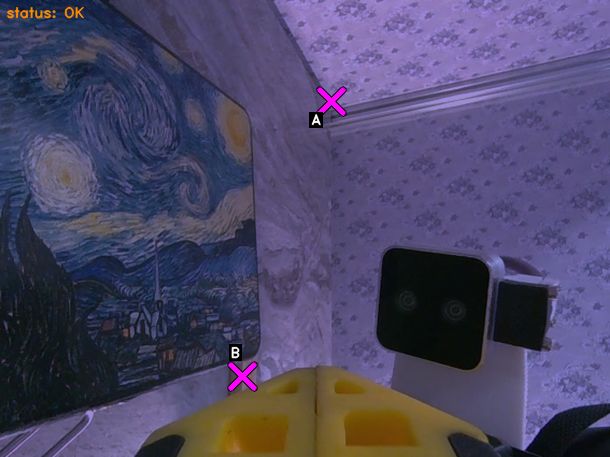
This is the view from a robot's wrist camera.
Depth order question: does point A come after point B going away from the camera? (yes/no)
yes
